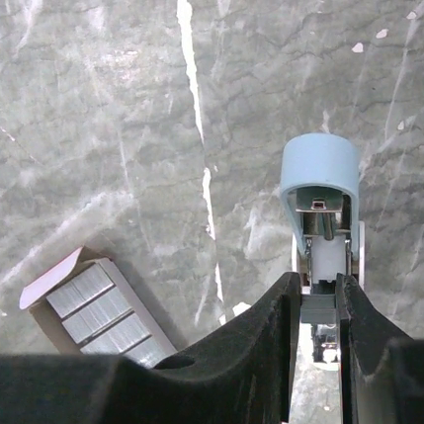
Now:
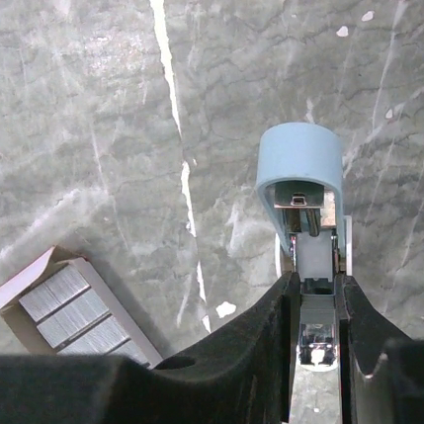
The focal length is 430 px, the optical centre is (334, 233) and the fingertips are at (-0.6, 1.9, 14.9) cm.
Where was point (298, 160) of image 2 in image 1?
[319, 168]
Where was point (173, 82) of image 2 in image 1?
[197, 93]
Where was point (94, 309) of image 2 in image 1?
[117, 307]
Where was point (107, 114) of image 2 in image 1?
[134, 122]
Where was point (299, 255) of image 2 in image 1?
[314, 258]
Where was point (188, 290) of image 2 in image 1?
[206, 290]
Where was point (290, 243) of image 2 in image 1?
[306, 246]
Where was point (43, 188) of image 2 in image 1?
[72, 191]
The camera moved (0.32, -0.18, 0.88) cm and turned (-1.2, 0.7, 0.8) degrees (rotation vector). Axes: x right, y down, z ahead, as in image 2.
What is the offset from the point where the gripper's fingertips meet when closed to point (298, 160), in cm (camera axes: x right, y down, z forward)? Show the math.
Match in image 1: (319, 168)
Lens distortion: small
Corrected for the turn = (319, 168) rotated by (1.2, -0.7, -0.8) degrees = (313, 159)
Disparity in x = 313 - 298 = 15 px
Pixels from centre = 313 - 334 = -21 px
Depth = (focal length * move right - pixels from centre * move ahead) / disparity = (430 * 0.32 - (-21) * 0.88) / 15 = (137.6 - (-18.48)) / 15 = 156.08 / 15 = 10.4 cm
Right of the camera = (x - centre x) * depth / focal length = (298 - 334) * 10.4 / 430 = -0.9 cm
Down from the camera = (y - centre y) * depth / focal length = (160 - 233) * 10.4 / 430 = -1.8 cm
Offset = (right, down, depth) - fingertips = (-0.9, -1.8, 10.4) - (-0.6, 1.9, 14.9) = (-0.3, -3.7, -4.5) cm
Between the fingers? no
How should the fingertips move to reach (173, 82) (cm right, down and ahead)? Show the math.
Match in image 1: (197, 93)
Lens distortion: small
Corrected for the turn = (197, 93) rotated by (1.2, -0.7, -0.8) degrees = (188, 84)
Disparity in x = 188 - 173 = 15 px
Pixels from centre = 188 - 334 = -146 px
Depth = (focal length * move right - pixels from centre * move ahead) / disparity = (430 * 0.32 - (-146) * 0.88) / 15 = (137.6 - (-128.48)) / 15 = 266.08 / 15 = 17.7 cm
Right of the camera = (x - centre x) * depth / focal length = (173 - 334) * 17.7 / 430 = -6.6 cm
Down from the camera = (y - centre y) * depth / focal length = (82 - 233) * 17.7 / 430 = -6.2 cm
Offset = (right, down, depth) - fingertips = (-6.6, -6.2, 17.7) - (-0.6, 1.9, 14.9) = (-6.0, -8.1, 2.8) cm
Between the fingers? no
